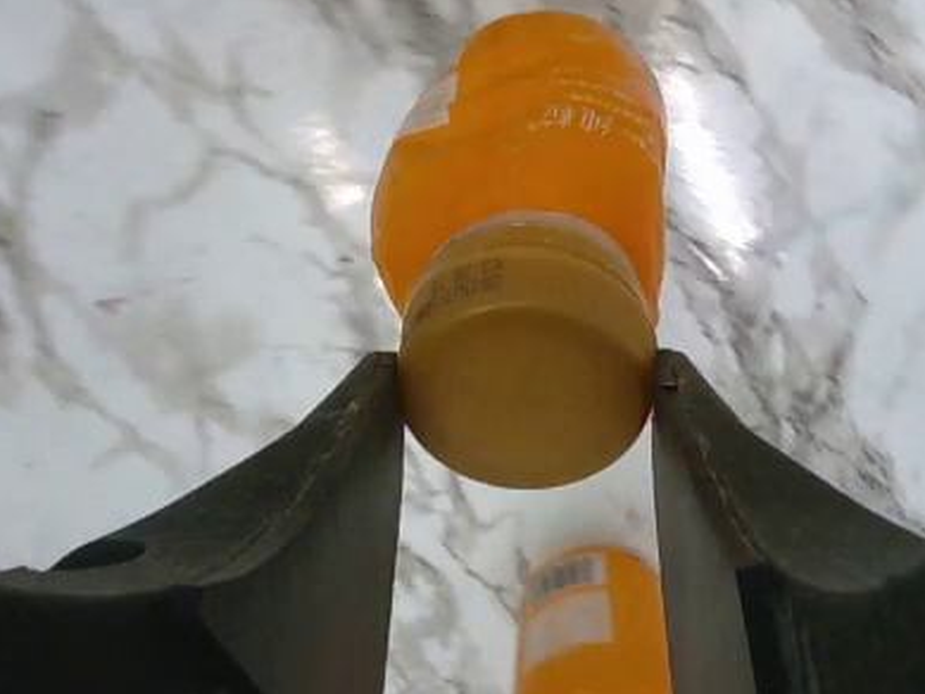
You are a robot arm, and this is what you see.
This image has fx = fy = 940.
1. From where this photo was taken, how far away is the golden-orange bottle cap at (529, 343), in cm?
13.8 cm
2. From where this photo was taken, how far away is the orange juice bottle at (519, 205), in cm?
16.9 cm
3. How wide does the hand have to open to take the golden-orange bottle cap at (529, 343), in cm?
3.8 cm
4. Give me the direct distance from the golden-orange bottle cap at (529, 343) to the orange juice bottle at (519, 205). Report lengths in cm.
3.8 cm
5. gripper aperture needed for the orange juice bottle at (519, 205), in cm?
5.7 cm
